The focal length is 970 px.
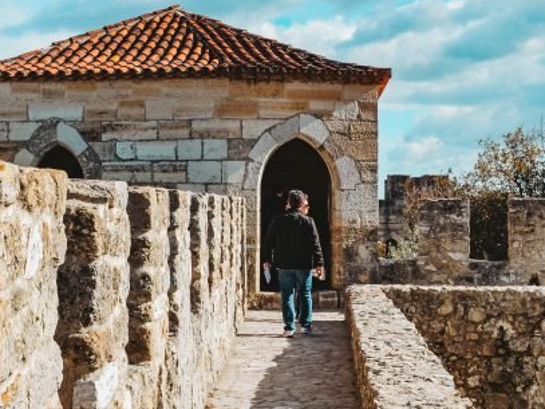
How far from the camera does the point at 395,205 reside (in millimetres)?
14251

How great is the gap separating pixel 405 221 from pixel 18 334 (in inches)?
466

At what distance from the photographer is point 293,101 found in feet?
44.5

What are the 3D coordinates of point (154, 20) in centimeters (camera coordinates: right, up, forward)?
(-194, 302, 1589)

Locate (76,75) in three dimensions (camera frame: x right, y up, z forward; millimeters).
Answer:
(-2749, 1808, 13561)

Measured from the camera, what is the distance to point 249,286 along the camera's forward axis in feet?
41.8

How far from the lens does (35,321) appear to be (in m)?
2.32

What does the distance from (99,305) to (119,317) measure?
370mm

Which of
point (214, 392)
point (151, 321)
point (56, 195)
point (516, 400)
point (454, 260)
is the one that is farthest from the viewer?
point (454, 260)

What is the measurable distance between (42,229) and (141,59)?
12047 millimetres

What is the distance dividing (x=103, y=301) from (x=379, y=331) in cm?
373

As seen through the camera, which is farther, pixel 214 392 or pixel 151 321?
pixel 214 392

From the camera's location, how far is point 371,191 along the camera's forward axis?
13381 millimetres

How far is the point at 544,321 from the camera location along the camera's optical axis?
933 centimetres

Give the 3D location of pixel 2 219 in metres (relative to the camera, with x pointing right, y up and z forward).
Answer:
(-0.56, -0.03, 2.00)

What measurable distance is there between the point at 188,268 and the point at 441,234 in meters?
6.54

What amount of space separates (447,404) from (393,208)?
9.89m

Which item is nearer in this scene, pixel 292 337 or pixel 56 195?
pixel 56 195

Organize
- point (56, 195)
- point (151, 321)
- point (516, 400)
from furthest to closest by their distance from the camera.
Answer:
point (516, 400) → point (151, 321) → point (56, 195)

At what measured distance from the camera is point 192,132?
44.7 feet

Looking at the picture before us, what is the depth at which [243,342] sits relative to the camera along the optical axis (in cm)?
955

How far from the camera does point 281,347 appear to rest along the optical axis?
30.1ft

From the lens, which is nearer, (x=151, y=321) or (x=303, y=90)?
(x=151, y=321)
